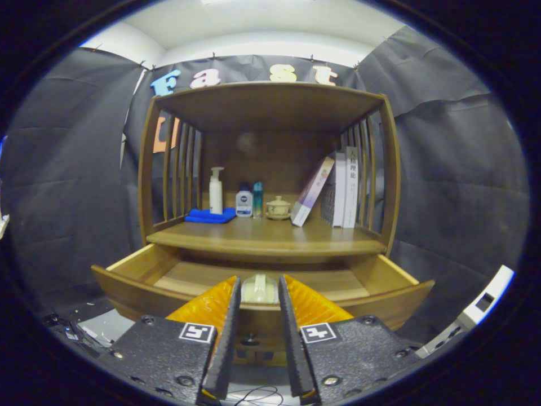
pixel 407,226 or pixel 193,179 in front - Pixel 193,179.
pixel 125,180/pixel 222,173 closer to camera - Pixel 222,173.
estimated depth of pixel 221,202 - 0.61 m.
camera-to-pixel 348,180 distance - 0.48 m.
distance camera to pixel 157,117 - 0.33 m.
